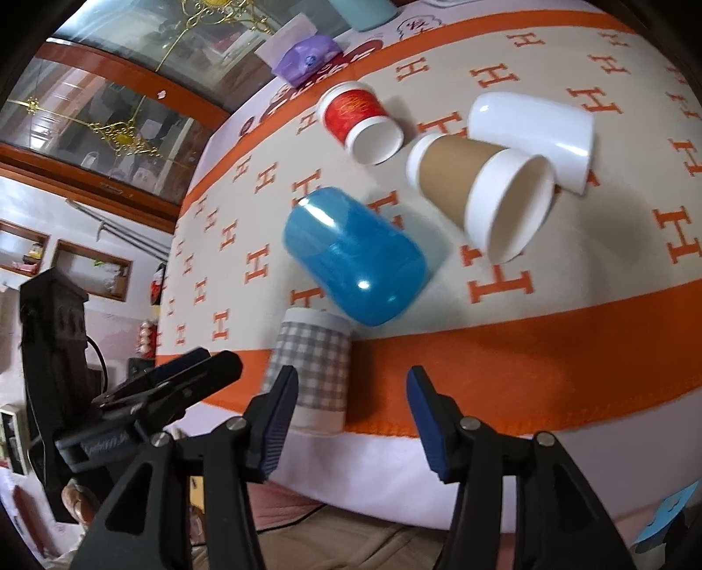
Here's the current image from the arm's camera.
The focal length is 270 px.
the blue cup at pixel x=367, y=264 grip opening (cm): 6.3
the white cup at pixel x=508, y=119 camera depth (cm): 12.3
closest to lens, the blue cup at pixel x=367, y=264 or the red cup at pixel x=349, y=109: blue cup
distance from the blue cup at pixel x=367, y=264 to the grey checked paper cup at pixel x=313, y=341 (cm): 6.5
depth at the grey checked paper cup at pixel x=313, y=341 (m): 0.182
